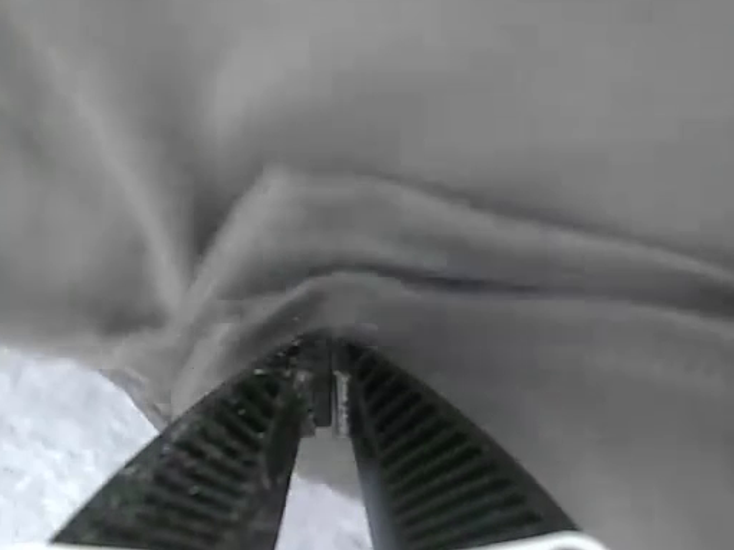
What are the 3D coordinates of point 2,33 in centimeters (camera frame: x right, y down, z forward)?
(-6.2, -4.1, 11.0)

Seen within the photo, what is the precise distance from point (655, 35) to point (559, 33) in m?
0.014

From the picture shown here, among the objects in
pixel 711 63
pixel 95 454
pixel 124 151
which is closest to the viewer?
pixel 711 63

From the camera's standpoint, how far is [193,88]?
11.1 centimetres

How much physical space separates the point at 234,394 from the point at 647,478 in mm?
87

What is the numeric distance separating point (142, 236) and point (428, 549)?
7.9 cm

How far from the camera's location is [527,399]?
131 millimetres

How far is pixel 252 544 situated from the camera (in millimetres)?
91

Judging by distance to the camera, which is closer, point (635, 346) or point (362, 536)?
point (635, 346)

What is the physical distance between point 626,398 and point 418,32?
8.0 cm

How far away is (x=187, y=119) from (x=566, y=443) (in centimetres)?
9.7

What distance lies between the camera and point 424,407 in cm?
10.9

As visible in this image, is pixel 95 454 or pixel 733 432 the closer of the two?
pixel 733 432

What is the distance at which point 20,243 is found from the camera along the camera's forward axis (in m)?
0.132

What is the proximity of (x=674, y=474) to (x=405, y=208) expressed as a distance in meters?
0.080

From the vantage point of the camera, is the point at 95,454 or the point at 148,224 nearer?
the point at 148,224

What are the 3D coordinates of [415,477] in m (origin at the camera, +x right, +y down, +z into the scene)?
(0.007, 0.029, 0.095)

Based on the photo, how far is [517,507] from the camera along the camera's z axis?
0.285ft

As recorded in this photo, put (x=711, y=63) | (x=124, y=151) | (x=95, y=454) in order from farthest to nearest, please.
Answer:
1. (x=95, y=454)
2. (x=124, y=151)
3. (x=711, y=63)

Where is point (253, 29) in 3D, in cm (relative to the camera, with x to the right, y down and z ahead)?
(-1.8, -3.9, 10.3)

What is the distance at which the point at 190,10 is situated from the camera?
0.104m

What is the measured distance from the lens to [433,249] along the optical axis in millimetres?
118

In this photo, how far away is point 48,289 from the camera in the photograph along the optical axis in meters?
0.136
